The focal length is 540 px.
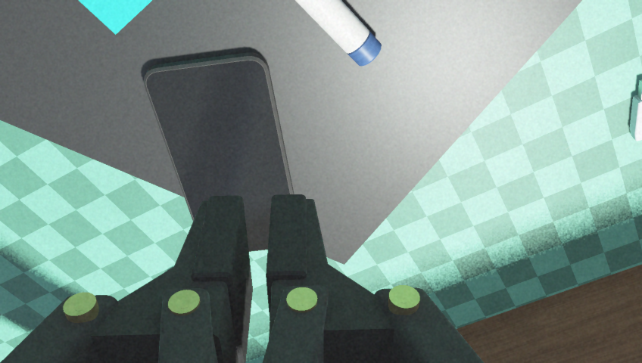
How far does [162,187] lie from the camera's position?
1.233ft

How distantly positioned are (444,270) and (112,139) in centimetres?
26.8

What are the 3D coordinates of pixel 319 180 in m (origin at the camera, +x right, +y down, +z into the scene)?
(-0.001, -0.001, 0.376)

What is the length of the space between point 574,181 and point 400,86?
0.153 m

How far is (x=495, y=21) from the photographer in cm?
31.1

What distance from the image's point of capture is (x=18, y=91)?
0.328 m

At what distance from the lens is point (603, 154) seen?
1.228 feet

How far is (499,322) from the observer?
66.7cm

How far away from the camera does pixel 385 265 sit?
434 millimetres

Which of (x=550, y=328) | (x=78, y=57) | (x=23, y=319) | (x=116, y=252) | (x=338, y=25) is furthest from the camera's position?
(x=550, y=328)

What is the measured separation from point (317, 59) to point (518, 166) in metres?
0.163

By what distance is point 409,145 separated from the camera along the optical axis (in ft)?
1.185

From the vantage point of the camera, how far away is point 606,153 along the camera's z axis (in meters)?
0.374

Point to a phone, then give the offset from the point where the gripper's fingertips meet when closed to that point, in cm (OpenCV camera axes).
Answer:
(222, 133), offset (-4.9, -4.3, 23.0)

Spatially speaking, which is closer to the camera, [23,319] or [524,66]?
[524,66]

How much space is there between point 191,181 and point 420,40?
0.172 m

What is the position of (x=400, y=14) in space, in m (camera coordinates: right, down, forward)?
(0.045, -0.094, 0.307)

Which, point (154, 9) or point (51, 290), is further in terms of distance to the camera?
point (51, 290)
